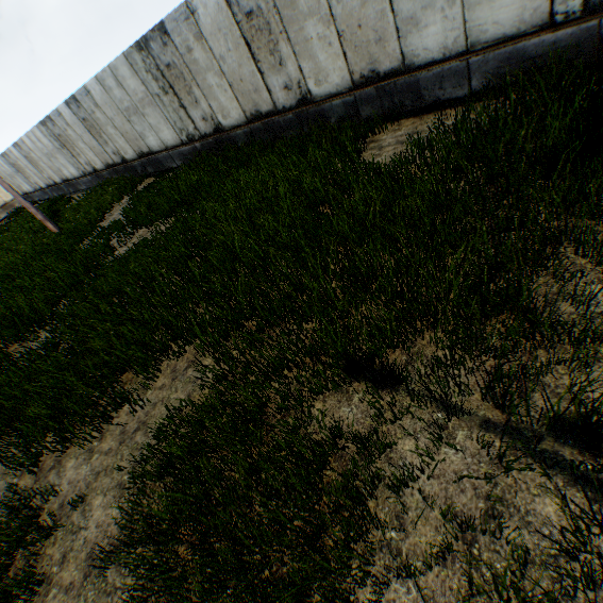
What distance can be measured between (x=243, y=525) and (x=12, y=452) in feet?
15.3

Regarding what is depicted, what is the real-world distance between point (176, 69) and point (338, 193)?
7593mm

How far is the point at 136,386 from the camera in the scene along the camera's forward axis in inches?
203

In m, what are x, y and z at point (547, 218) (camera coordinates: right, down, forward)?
(2.55, -0.85, 3.50)

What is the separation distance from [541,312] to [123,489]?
4712mm

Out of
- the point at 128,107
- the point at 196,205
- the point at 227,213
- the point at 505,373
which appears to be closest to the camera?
the point at 505,373

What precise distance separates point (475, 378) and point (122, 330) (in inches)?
214

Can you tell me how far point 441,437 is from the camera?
8.95 feet

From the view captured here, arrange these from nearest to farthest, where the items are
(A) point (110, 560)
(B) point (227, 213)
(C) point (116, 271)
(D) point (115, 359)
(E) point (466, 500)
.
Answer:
(E) point (466, 500)
(A) point (110, 560)
(D) point (115, 359)
(B) point (227, 213)
(C) point (116, 271)

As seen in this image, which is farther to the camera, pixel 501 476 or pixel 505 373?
pixel 505 373

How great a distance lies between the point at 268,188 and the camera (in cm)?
735

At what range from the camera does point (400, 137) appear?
7.10m

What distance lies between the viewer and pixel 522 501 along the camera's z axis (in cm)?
226

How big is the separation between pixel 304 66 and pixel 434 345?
754 centimetres

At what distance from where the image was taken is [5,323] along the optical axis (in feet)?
29.9

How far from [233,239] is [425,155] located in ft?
12.2

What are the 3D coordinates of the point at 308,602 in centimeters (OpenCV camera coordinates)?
(5, 207, 228)

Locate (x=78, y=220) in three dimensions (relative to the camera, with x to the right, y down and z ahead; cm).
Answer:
(-877, -315, 1369)

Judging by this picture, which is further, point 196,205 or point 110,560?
point 196,205

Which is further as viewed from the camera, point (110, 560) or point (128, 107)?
point (128, 107)

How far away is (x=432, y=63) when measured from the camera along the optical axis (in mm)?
6586

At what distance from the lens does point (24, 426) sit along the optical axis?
5.33 m

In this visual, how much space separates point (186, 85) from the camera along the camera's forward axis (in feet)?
34.2
